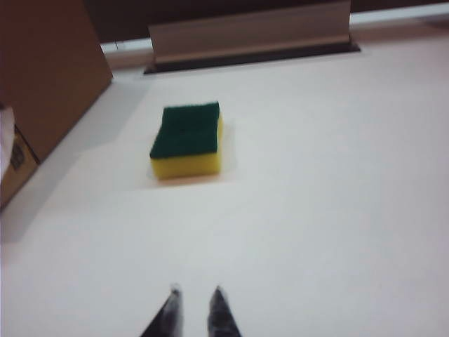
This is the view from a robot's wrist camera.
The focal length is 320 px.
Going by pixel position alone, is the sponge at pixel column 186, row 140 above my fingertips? yes
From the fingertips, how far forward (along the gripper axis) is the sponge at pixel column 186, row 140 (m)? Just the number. 0.238
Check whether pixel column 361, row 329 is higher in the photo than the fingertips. no
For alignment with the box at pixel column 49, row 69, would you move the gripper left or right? left
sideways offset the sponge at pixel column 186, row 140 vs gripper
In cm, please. left 4.1
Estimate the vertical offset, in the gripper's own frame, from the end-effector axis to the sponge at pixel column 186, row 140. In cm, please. down 7.0
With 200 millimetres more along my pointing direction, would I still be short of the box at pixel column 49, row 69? yes
